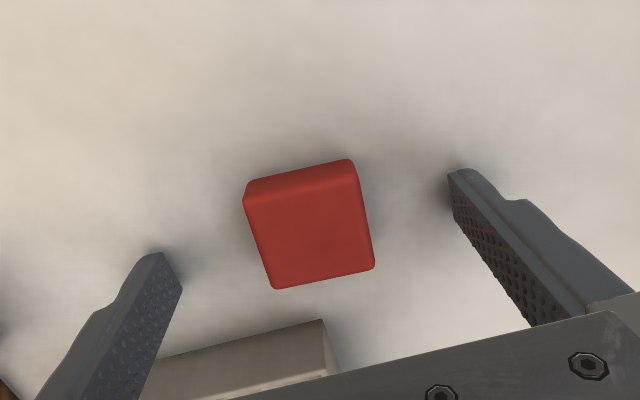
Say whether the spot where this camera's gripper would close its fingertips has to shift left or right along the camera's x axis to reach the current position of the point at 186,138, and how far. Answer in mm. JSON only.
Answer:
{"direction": "left", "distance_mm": 42}

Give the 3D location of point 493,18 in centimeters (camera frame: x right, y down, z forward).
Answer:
(5.5, -5.7, 12.6)

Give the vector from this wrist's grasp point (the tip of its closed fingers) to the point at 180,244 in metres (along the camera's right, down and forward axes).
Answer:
(-0.050, 0.004, 0.003)

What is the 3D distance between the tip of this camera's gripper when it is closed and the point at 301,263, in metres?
0.015

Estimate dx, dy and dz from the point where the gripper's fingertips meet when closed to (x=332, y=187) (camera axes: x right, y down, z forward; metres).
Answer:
(0.009, -0.017, -0.025)

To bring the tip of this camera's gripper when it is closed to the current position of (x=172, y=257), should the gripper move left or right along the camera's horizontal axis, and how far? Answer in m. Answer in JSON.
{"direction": "left", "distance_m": 0.054}

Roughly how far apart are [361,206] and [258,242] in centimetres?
3.8

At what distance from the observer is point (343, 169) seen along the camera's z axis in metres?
0.133

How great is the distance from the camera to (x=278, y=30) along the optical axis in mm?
125

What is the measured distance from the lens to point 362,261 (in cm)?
14.3

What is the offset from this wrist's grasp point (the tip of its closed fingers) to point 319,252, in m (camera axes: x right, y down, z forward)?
(0.005, 0.005, -0.014)

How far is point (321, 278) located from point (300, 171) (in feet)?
0.130

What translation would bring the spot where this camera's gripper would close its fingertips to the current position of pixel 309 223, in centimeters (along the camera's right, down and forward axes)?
(0.1, -0.5, -1.9)

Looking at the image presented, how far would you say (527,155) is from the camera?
147 millimetres

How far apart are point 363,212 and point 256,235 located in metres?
0.037

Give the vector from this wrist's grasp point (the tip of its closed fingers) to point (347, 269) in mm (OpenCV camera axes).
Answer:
(15, 12, -10)

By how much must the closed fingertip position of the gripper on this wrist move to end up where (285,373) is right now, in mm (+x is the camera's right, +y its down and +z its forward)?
(-9, 54, 1)

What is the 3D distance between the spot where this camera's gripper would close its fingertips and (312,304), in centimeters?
3.7

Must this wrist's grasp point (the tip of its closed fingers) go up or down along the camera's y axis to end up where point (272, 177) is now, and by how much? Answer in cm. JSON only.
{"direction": "up", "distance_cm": 2.1}

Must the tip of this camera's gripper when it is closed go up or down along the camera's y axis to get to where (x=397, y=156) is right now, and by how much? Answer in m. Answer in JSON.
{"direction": "up", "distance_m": 0.029}
